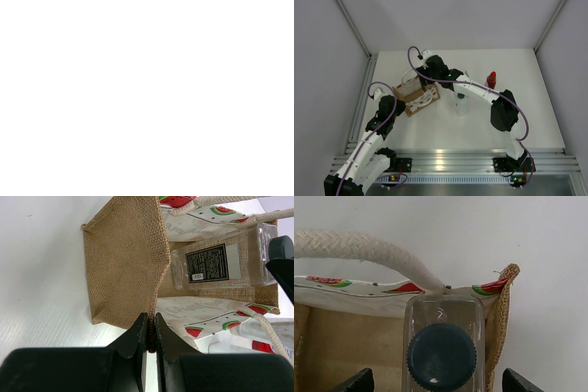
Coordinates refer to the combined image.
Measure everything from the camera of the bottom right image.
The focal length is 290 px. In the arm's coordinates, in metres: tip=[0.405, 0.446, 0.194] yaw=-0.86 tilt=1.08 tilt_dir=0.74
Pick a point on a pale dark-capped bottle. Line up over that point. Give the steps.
Pale dark-capped bottle: at (442, 361)
Going straight down, the gripper lands at: (436, 373)
Gap right in the picture ≈ 0.003 m
Gap up in the picture ≈ 0.005 m
Picture right, in the arm's axes = (cos(yaw), sin(yaw)) = (cos(-0.86), sin(-0.86)) = (0.652, -0.758)
Picture up, in the arm's axes = (-sin(yaw), cos(yaw)) = (0.758, 0.652)
Move = gap right × picture right + gap up × picture up = 0.003 × (0.652, -0.758) + 0.005 × (0.758, 0.652) = (0.006, 0.001) m
New position = tip + move = (0.405, 0.446) + (0.006, 0.001) = (0.411, 0.447) m
Length of the move = √(0.006² + 0.001²) = 0.006 m
Lined up already (within 0.02 m)? 0.006 < 0.02, so yes
